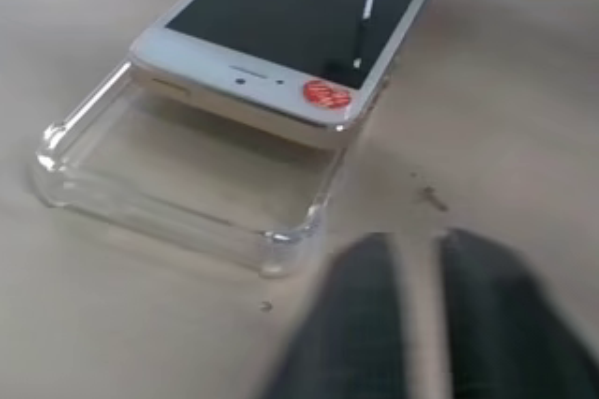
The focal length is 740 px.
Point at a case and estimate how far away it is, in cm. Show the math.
Location: (163, 167)
Opposite edges: (57, 123), (324, 211)
Size in the image = sqrt((324 - 57)^2 + (211 - 123)^2) = 281 px
True size ≈ 5.6 cm
Depth = focal length * true size / size in the image = 740 * 5.6 / 281 = 14.7 cm
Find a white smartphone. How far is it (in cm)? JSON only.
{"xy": [283, 44], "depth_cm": 16.7}
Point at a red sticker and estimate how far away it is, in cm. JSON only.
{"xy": [321, 92], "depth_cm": 15.6}
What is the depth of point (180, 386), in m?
0.112
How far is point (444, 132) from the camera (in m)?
0.176
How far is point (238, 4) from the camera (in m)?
0.176
